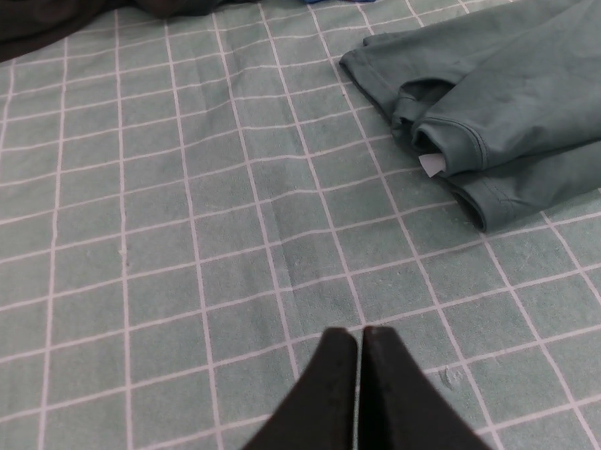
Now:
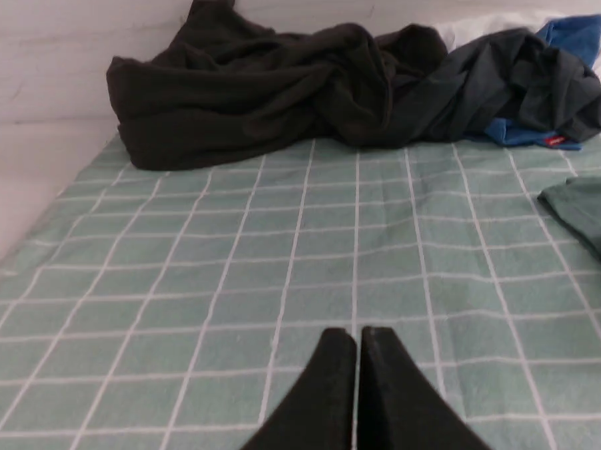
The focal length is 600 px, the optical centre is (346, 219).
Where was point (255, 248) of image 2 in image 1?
[82, 155]
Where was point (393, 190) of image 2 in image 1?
[208, 67]
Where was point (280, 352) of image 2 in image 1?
[130, 259]
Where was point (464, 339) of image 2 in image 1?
[286, 218]
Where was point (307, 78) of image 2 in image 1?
out of view
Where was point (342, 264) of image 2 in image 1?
[171, 160]
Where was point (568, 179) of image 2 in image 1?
[365, 39]
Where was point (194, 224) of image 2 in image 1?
[11, 135]
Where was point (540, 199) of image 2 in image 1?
[341, 64]
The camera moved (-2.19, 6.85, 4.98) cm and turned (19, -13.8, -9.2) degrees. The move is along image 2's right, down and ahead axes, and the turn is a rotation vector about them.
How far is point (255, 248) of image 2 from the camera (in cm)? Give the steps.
Same point in image 1: (82, 155)
Lens distortion: small
With the camera's turn undone = (82, 155) rotated by (-19, 13.8, 9.2) degrees = (236, 326)
Shift in y = 326 - 248 = 78 px
Pixels from centre = 326 - 219 = 107 px
Depth = (focal length · move down - pixels from centre · move ahead) / shift = (600 · 6.85 - 107 · 4.98) / 78 = (4110 - 532.86) / 78 = 3577.14 / 78 = 45.9 cm
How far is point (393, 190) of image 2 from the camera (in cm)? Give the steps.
Same point in image 1: (208, 67)
Lens distortion: small
With the camera's turn undone = (208, 67) rotated by (-19, 13.8, 9.2) degrees = (366, 263)
Shift in y = 263 - 190 = 73 px
Pixels from centre = 263 - 219 = 44 px
Depth = (focal length · move down - pixels from centre · move ahead) / shift = (600 · 6.85 - 44 · 4.98) / 73 = (4110 - 219.12) / 73 = 3890.88 / 73 = 53.3 cm
